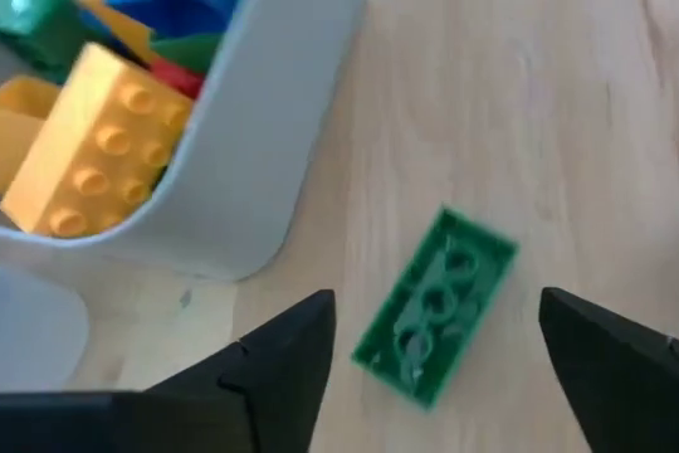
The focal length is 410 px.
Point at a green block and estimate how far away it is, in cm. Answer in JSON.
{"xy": [425, 325], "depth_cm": 14.3}
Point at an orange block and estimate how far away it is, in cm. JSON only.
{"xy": [101, 150], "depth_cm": 13.6}
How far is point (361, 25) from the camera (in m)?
0.21
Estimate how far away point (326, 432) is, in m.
0.16
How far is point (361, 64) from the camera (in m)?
0.21
